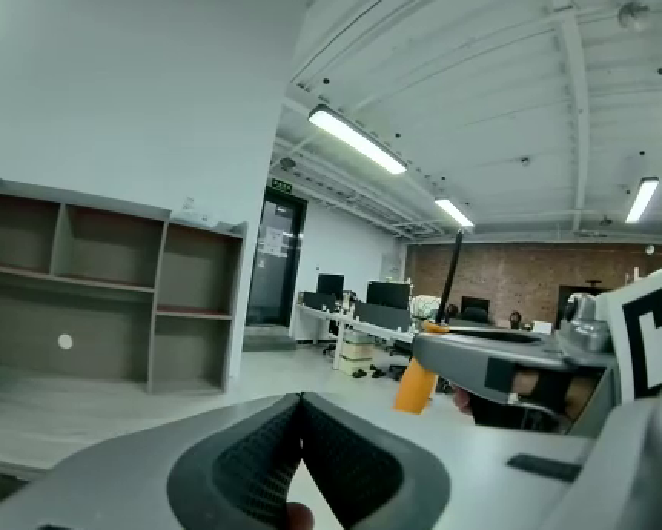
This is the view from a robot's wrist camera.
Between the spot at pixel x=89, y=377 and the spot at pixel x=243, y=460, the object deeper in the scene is the spot at pixel x=89, y=377.
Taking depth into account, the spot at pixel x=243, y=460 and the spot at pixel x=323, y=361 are 3560 mm apart.
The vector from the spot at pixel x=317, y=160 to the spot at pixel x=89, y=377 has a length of 3016 mm.
